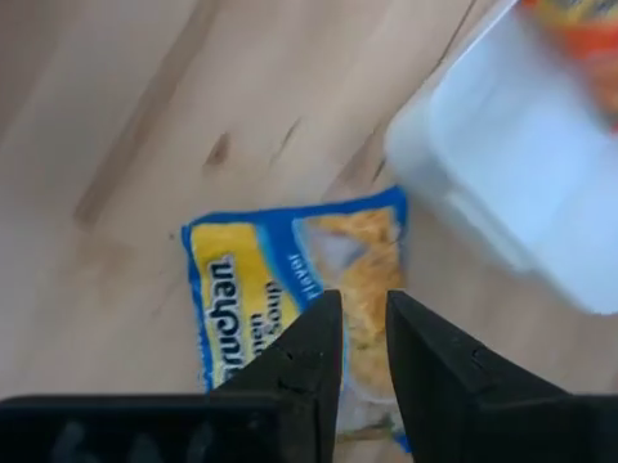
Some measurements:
Answer left or right: which side of the blue packet at (296, 296) is the hand on in the photo? Answer: right
State whether the blue packet at (296, 296) lies to the right or left of the white tray at (568, 193) as seen in the image. Answer: left
When the blue packet at (296, 296) is moved to the white tray at (568, 193), is the motion up or down in the image? Answer: up
